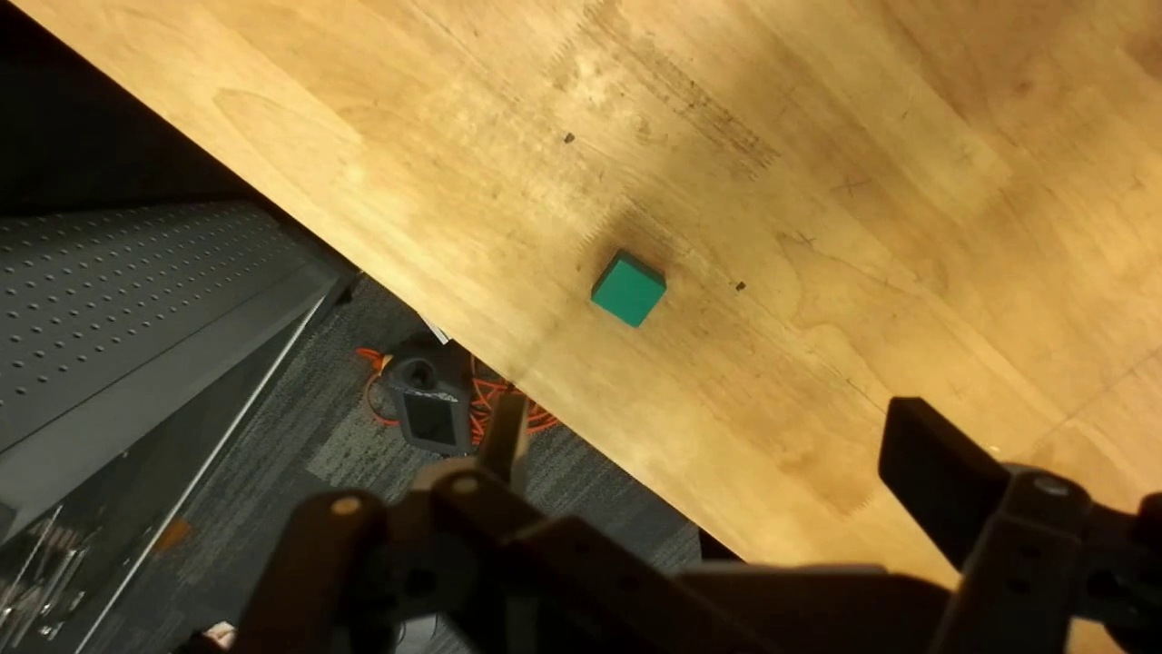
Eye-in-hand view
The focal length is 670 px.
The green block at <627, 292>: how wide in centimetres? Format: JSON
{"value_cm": 3.8}
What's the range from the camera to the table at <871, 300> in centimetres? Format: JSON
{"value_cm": 41.5}
